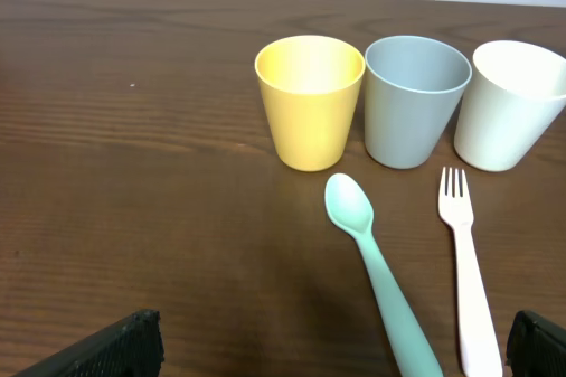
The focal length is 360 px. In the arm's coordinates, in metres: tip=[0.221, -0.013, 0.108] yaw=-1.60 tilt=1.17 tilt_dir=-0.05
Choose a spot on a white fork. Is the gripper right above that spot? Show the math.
White fork: at (480, 358)
Spot straight below the gripper: below the picture
Offset right in the picture: about 0.091 m
Offset up in the picture: about 0.030 m
Picture right, in the arm's axes = (cos(yaw), sin(yaw)) = (cos(-1.60), sin(-1.60)) = (-0.029, -1.000)
Picture up, in the arm's axes = (-sin(yaw), cos(yaw)) = (1.000, -0.029)
Move = offset right * picture right + offset up * picture up = 0.091 * (-0.029, -1.000) + 0.030 * (1.000, -0.029) = (0.027, -0.092) m
Goal = tip + move = (0.221, -0.013) + (0.027, -0.092) = (0.248, -0.105) m
Length of the move = sqrt(0.027^2 + (-0.092)^2) = 0.096 m
Lined up (within 0.02 m)? 0.096 >= 0.02, so no
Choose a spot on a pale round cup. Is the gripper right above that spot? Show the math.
Pale round cup: at (496, 116)
Spot straight below the gripper: below the picture
Offset right in the picture: about 0.124 m
Offset up in the picture: about 0.183 m
Picture right, in the arm's axes = (cos(yaw), sin(yaw)) = (cos(-1.60), sin(-1.60)) = (-0.029, -1.000)
Picture up, in the arm's axes = (-sin(yaw), cos(yaw)) = (1.000, -0.029)
Move = offset right * picture right + offset up * picture up = 0.124 * (-0.029, -1.000) + 0.183 * (1.000, -0.029) = (0.179, -0.129) m
Goal = tip + move = (0.221, -0.013) + (0.179, -0.129) = (0.400, -0.142) m
Length of the move = sqrt(0.179^2 + (-0.129)^2) = 0.221 m
Lined up (within 0.02 m)? 0.221 >= 0.02, so no
